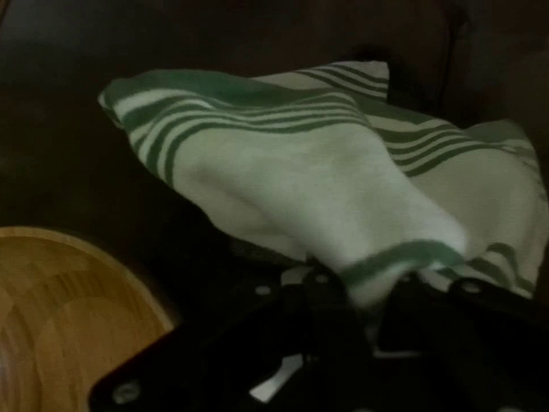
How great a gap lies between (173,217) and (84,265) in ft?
0.323

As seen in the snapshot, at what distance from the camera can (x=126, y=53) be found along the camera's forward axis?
49.8 centimetres

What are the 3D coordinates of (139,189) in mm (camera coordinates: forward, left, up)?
(469, 152, 18)

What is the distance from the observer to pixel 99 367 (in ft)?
1.450

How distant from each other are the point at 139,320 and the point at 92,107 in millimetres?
251

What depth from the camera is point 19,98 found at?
49.1 cm

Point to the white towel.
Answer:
(297, 178)

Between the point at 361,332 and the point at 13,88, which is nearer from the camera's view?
the point at 361,332

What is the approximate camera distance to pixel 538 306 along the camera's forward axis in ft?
0.375

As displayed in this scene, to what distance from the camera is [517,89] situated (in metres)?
0.484

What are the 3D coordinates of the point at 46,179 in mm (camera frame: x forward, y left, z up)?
(475, 262, 30)

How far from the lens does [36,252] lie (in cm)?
38.2

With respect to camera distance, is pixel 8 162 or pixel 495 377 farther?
pixel 8 162

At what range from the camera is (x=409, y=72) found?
530 millimetres

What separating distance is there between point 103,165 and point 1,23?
0.722 ft

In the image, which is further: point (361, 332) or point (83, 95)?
point (83, 95)

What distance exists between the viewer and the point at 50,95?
1.609ft

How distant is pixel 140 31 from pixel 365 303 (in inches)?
19.10
